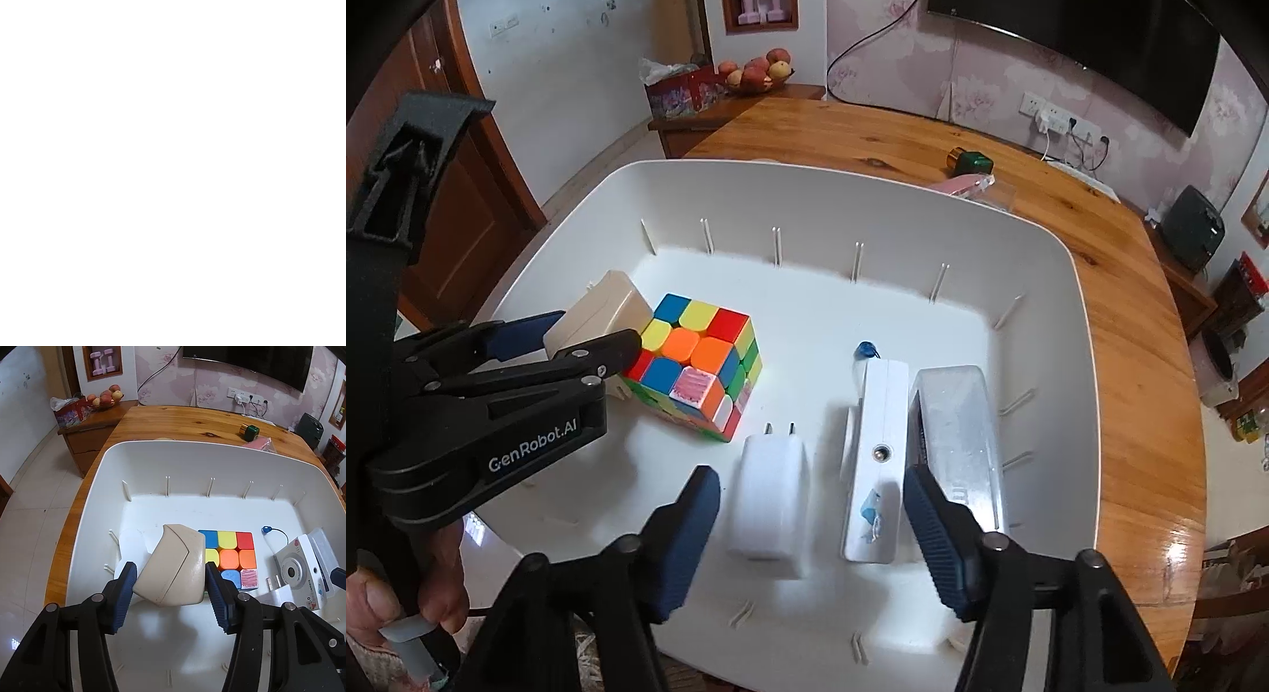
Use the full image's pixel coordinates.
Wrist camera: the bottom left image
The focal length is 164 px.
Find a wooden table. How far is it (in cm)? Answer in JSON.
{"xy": [195, 421], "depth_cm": 37.3}
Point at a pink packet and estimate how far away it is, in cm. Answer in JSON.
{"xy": [259, 443], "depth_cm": 26.8}
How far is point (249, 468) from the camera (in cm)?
18.7
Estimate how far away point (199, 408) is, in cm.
43.1
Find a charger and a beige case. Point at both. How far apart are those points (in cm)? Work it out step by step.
Charger: at (279, 592), depth: about 12.0 cm
Beige case: at (174, 556), depth: about 10.6 cm
Offset across the image: about 11.1 cm
Depth offset = 12.0 - 10.6 = 1.4 cm
Straight-line distance = sqrt(offset across the image^2 + depth offset^2) = sqrt(11.1^2 + 1.4^2) = 11.2 cm
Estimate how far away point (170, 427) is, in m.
0.34
